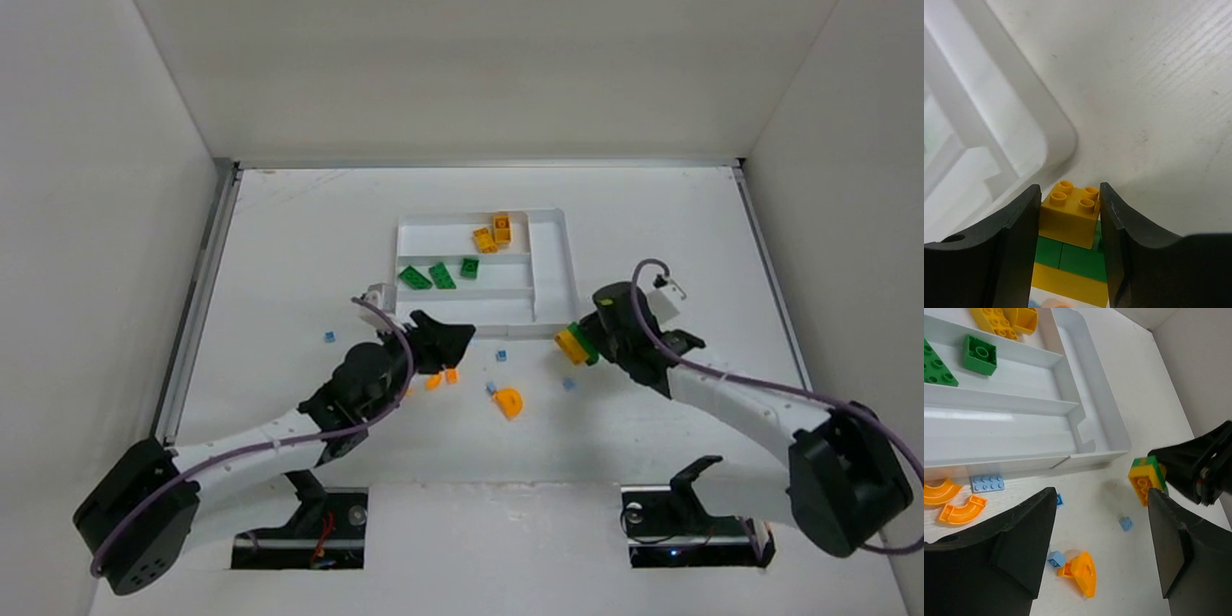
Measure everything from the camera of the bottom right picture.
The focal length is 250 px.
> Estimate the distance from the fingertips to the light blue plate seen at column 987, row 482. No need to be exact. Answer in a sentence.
The light blue plate seen at column 987, row 482 is located 17 cm from the end effector's fingertips.
